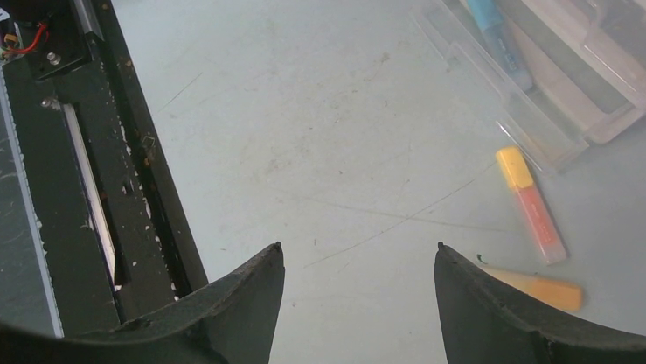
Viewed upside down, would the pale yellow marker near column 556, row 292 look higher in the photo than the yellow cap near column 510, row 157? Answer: Yes
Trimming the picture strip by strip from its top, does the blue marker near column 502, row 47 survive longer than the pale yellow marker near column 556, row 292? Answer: No
